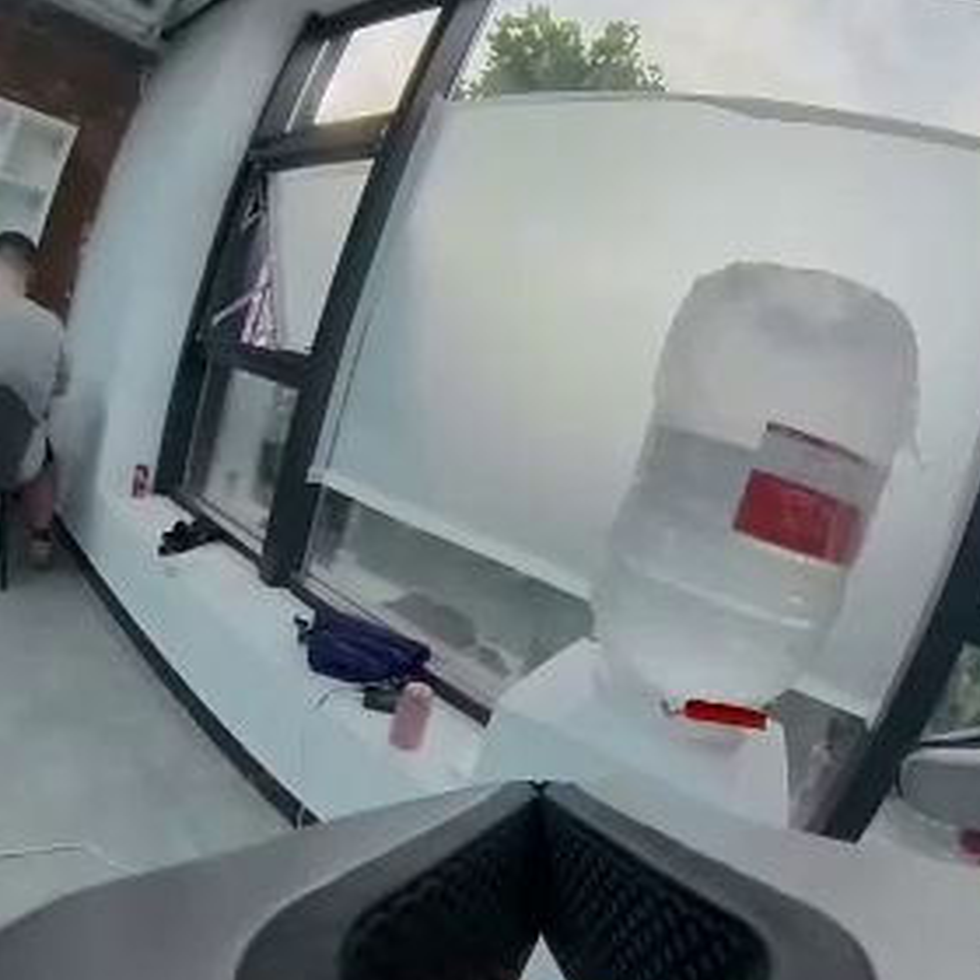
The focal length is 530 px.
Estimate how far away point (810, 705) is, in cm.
104.5
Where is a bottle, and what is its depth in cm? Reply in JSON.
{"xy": [764, 498], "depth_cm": 43.0}
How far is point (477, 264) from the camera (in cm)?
135.2
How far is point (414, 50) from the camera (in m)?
1.548
